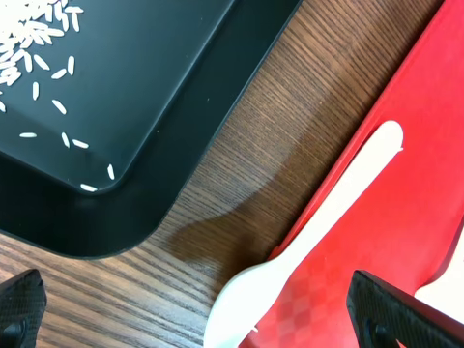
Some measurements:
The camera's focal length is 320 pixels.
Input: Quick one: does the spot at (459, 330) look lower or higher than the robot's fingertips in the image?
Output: Lower
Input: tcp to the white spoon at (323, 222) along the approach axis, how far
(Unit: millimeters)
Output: 76 mm
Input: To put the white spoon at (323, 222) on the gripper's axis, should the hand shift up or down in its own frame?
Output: Down
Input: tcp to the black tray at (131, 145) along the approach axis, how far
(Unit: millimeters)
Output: 60 mm
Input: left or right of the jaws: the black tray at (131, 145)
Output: Left
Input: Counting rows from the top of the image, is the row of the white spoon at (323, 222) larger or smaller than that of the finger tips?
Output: Smaller
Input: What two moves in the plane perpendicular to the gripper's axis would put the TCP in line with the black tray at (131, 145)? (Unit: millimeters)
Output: Left by 29 mm / up by 23 mm
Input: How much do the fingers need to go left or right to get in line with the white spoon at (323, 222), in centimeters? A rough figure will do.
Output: Right by 7 cm
